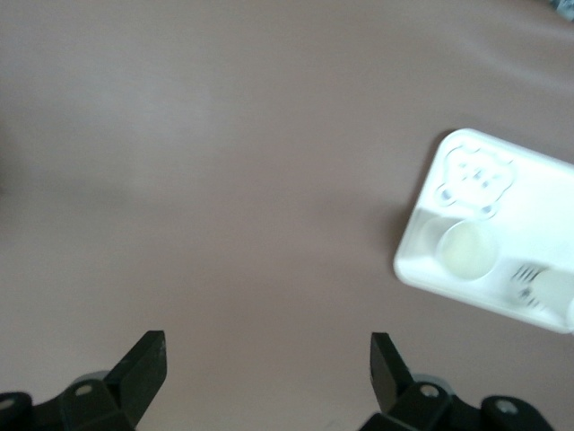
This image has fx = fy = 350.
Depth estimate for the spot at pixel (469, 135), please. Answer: 18.1 in
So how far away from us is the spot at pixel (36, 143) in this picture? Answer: 17.9 in
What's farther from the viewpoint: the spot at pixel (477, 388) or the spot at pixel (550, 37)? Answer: the spot at pixel (477, 388)
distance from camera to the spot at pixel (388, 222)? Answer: 19.0 in
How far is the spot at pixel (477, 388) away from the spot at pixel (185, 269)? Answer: 18.8 in
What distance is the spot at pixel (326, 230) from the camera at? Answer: 19.0 in
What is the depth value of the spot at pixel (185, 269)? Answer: 19.2 in
